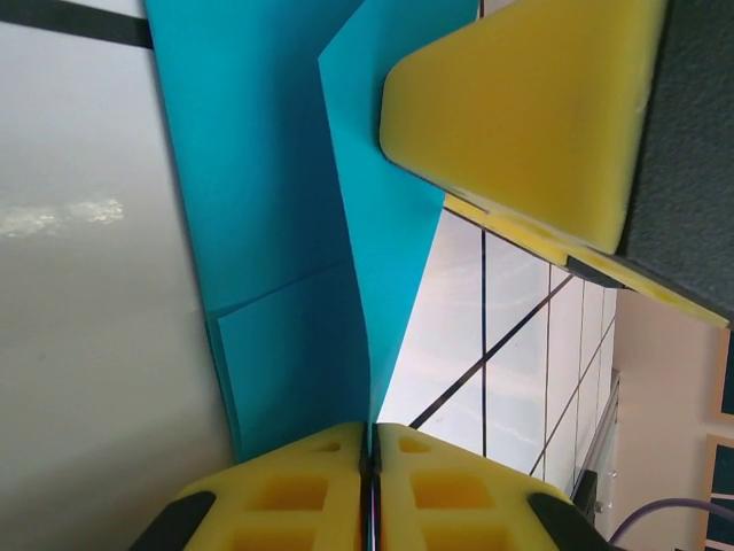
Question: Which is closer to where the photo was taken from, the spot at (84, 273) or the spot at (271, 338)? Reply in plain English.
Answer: For the spot at (84, 273) versus the spot at (271, 338), closer to the camera is the spot at (84, 273).

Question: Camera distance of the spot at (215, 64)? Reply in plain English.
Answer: In camera coordinates, the spot at (215, 64) has a depth of 7.1cm.

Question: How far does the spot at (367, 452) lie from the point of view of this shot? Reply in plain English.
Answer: Along the camera's viewing axis, the spot at (367, 452) is 7.9cm out.

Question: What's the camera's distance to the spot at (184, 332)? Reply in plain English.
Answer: The spot at (184, 332) is at a depth of 7.5cm.

